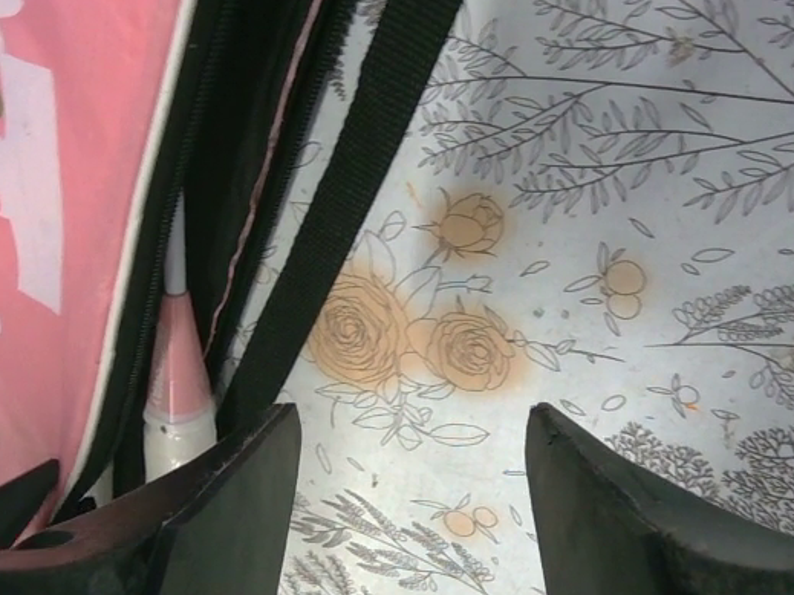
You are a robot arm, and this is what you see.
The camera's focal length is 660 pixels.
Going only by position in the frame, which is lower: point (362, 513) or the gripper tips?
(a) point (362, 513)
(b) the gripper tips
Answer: a
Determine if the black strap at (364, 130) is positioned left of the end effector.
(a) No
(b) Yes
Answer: b
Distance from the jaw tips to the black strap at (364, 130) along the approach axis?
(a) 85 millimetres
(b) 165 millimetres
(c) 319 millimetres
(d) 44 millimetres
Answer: a
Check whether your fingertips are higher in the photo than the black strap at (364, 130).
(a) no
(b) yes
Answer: a
